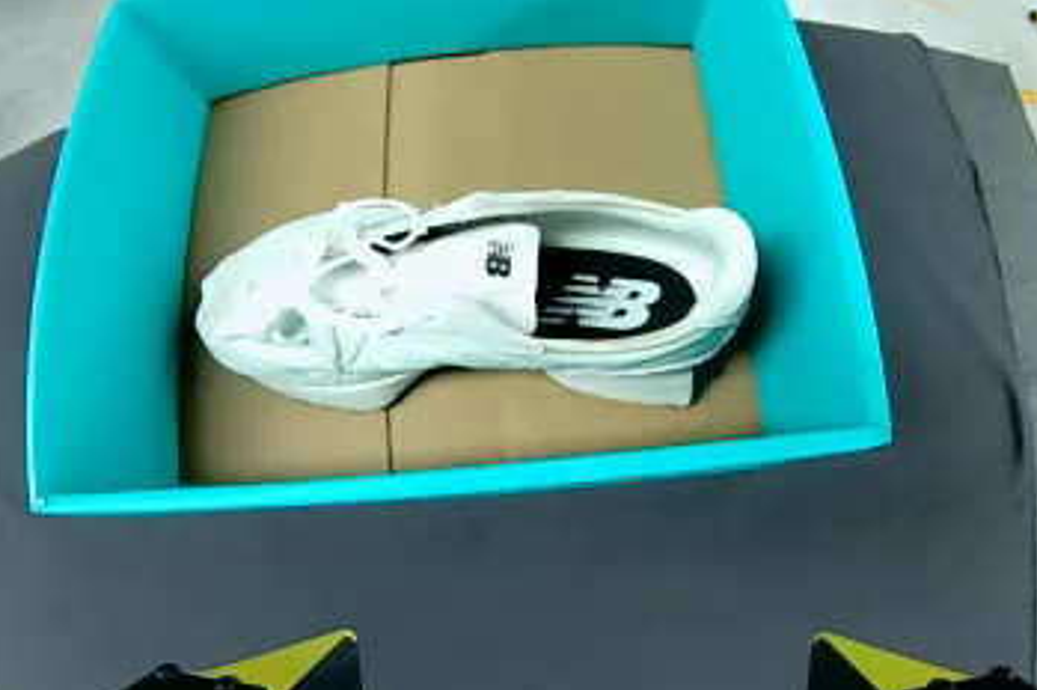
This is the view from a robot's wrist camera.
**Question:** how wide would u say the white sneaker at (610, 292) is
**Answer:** Roughly 7.6 cm

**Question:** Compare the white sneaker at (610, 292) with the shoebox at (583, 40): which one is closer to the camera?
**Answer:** The white sneaker

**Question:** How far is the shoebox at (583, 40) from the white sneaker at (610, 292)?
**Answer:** Roughly 20.4 cm

